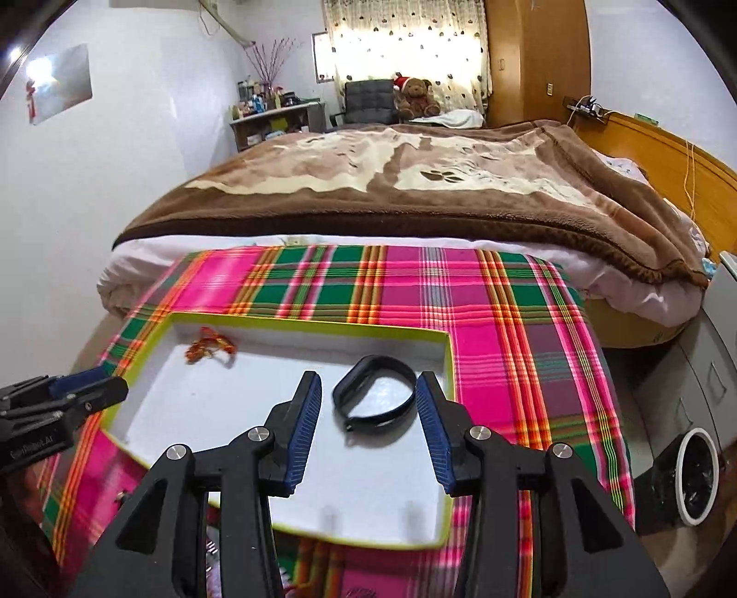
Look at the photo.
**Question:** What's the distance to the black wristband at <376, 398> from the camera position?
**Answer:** 20.4 cm

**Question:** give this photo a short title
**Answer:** robot gripper over a tray in a bedroom

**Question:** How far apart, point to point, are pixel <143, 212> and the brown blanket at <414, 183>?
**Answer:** 81.8 cm

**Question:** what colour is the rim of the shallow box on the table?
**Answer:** lime green

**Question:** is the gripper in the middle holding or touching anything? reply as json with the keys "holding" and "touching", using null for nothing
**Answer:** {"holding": null, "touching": null}

